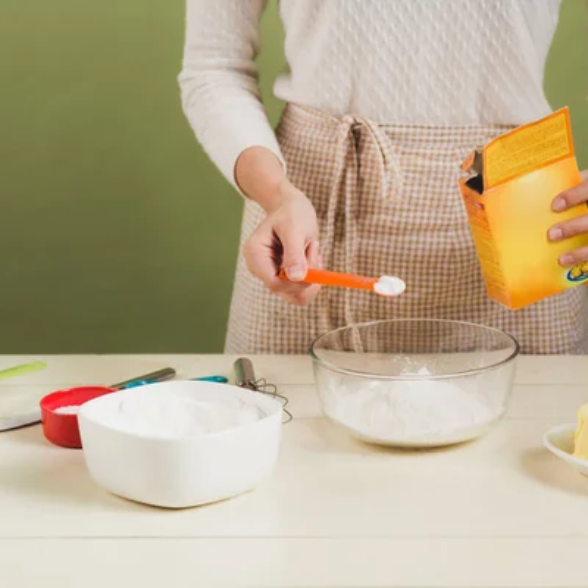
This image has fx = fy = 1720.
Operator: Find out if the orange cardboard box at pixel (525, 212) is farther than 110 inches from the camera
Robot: nope
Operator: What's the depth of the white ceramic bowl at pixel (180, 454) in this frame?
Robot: about 151.8 centimetres
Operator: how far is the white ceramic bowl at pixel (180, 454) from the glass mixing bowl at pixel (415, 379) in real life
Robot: about 25.1 centimetres
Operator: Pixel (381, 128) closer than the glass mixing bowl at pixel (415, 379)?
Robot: nope
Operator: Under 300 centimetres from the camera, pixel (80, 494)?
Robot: yep
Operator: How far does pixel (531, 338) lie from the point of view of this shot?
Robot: about 212.5 centimetres
